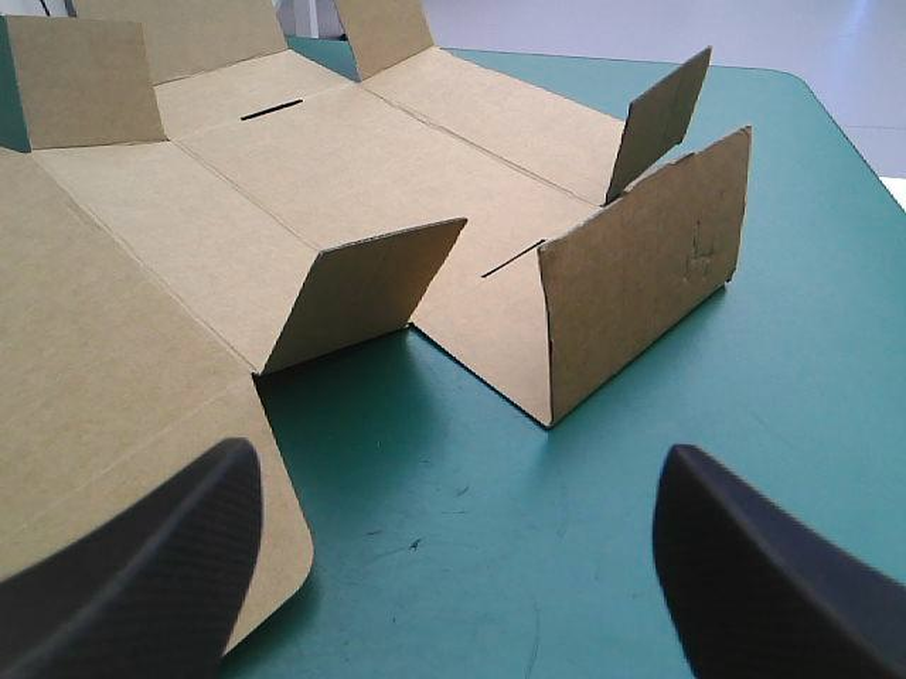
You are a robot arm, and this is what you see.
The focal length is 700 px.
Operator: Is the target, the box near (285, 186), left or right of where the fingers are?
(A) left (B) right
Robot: A
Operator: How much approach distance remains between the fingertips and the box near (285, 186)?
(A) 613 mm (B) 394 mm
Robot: B
